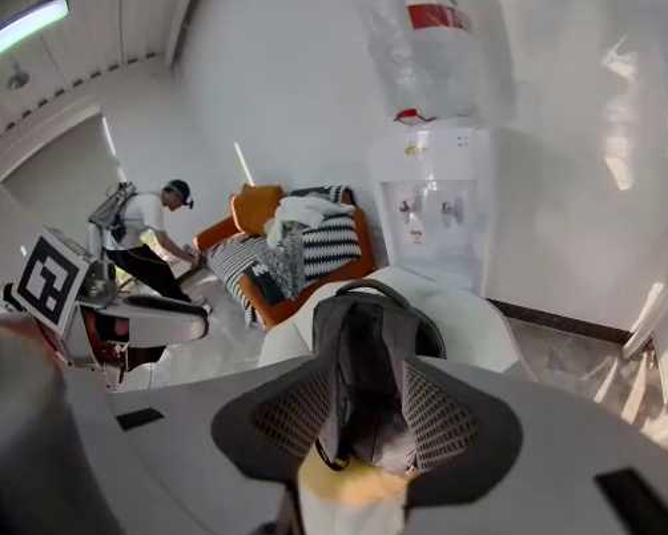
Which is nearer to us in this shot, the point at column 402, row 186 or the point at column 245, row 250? the point at column 402, row 186
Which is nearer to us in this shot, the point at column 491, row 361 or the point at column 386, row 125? the point at column 491, row 361
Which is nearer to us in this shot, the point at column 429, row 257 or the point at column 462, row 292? the point at column 462, row 292
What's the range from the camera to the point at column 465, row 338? 33.2 centimetres
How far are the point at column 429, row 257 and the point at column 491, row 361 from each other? 31.5 centimetres
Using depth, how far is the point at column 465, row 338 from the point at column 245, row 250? 136.9 centimetres
